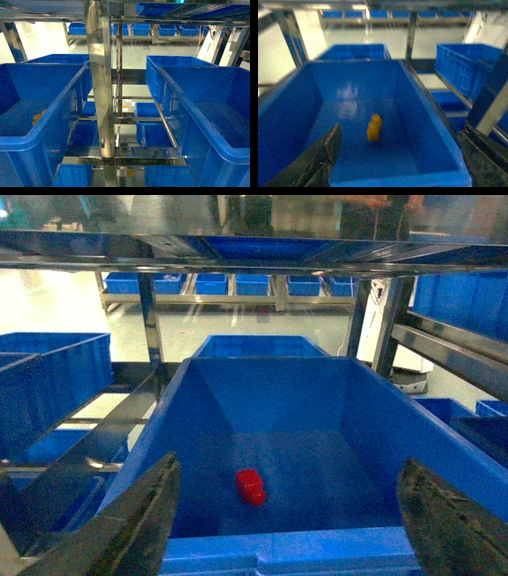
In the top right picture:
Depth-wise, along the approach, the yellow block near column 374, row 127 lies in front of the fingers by 10.3 in.
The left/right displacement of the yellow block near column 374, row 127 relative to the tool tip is 1.5 in to the left.
